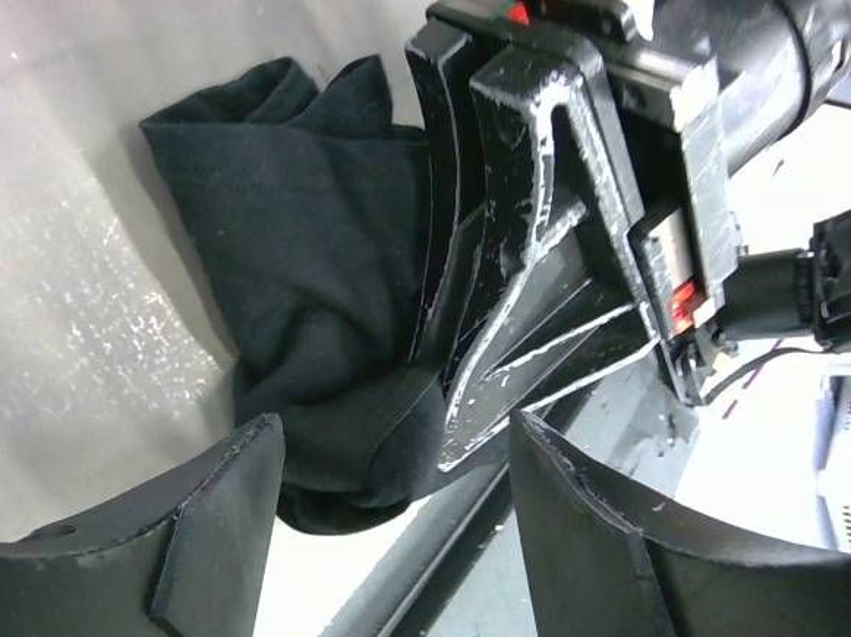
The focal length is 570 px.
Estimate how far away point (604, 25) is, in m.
0.114
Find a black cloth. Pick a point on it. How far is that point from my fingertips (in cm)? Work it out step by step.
Where the fingertips would meet: at (393, 426), depth ≈ 14.9 cm
Black cloth: at (296, 182), depth ≈ 15.8 cm
Ahead = object depth − fingertip depth = 15.8 − 14.9 = 0.9 cm
Right of the fingertips ≈ -2.7 cm
Down from the fingertips ≈ -6.6 cm
Total distance = √(ahead² + right² + down²) = √(0.9² + (-2.7)² + (-6.6)²) = 7.2 cm
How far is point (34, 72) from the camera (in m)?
0.142
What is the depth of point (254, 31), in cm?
18.5
